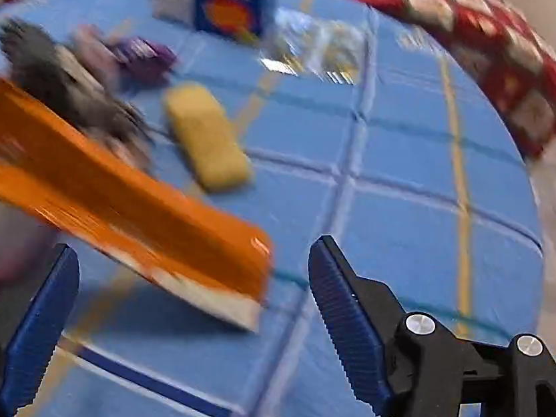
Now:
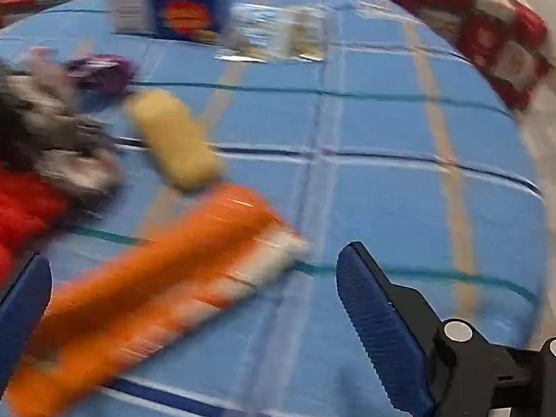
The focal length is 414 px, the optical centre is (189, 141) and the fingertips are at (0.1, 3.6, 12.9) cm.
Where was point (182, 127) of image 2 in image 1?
[217, 126]
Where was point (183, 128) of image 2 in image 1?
[218, 128]
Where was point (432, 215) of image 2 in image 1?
[439, 253]
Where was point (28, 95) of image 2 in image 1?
[71, 71]
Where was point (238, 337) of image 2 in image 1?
[249, 344]
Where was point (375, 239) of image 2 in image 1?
[382, 266]
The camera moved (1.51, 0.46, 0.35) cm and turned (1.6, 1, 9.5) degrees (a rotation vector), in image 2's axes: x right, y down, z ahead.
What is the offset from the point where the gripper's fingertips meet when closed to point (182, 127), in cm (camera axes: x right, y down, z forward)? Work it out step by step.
Match in image 1: (217, 126)
Lens distortion: small
Corrected for the turn = (217, 126) rotated by (-1.6, -1, -9.5) degrees = (208, 134)
Shift in x = 208 - 182 = 26 px
Pixels from centre = 208 - 189 = 19 px
Depth = (focal length × move right - pixels from centre × move ahead) / shift = (414 × 1.51 - 19 × 0.35) / 26 = (625.14 - 6.65) / 26 = 618.49 / 26 = 23.8 cm
Right of the camera = (x - centre x) × depth / focal length = (182 - 189) × 23.8 / 414 = -0.4 cm
Down from the camera = (y - centre y) × depth / focal length = (127 - 141) × 23.8 / 414 = -0.8 cm
From the fingertips = (right, down, depth) - fingertips = (-0.4, -0.8, 23.8) - (0.1, 3.6, 12.9) = (-0.5, -4.4, 10.9) cm
Between the fingers? no
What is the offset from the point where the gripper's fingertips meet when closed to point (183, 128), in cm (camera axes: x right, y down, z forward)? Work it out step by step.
Match in image 1: (218, 128)
Lens distortion: small
Corrected for the turn = (218, 128) rotated by (-1.6, -1, -9.5) degrees = (209, 136)
Shift in x = 209 - 183 = 26 px
Pixels from centre = 209 - 189 = 20 px
Depth = (focal length × move right - pixels from centre × move ahead) / shift = (414 × 1.51 - 20 × 0.35) / 26 = (625.14 - 7) / 26 = 618.14 / 26 = 23.8 cm
Right of the camera = (x - centre x) × depth / focal length = (183 - 189) × 23.8 / 414 = -0.3 cm
Down from the camera = (y - centre y) × depth / focal length = (128 - 141) × 23.8 / 414 = -0.7 cm
From the fingertips = (right, down, depth) - fingertips = (-0.3, -0.7, 23.8) - (0.1, 3.6, 12.9) = (-0.4, -4.3, 10.9) cm
Between the fingers? no
